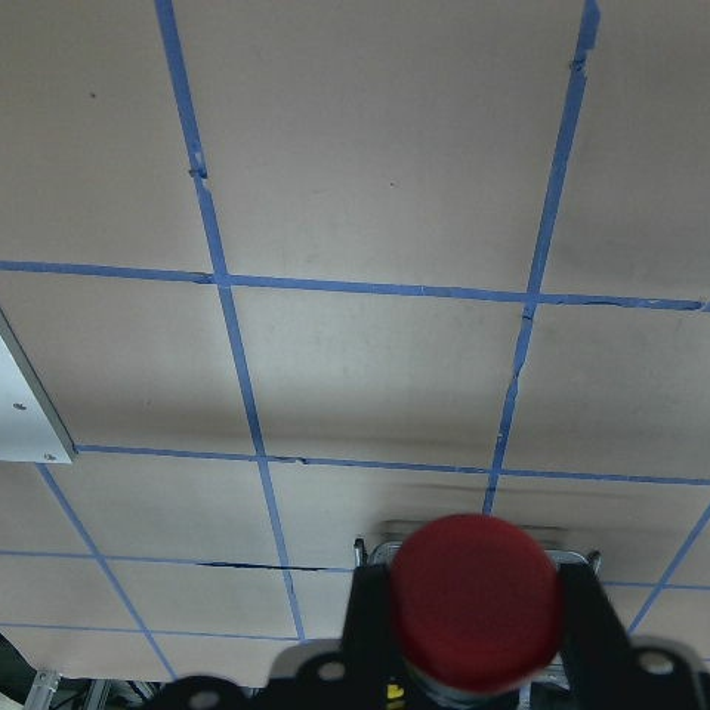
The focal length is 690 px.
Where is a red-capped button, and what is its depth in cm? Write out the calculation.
Pixel: (475, 585)
Edges: (392, 604), (561, 604)
Size in the image = 561 - 392 = 169 px
Actual size ≈ 3.5 cm
Distance = focal length * actual size / size in the image = 690 * 3.5 / 169 = 14.3 cm
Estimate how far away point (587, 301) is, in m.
0.530
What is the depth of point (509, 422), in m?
0.643
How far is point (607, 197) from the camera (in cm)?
46.3
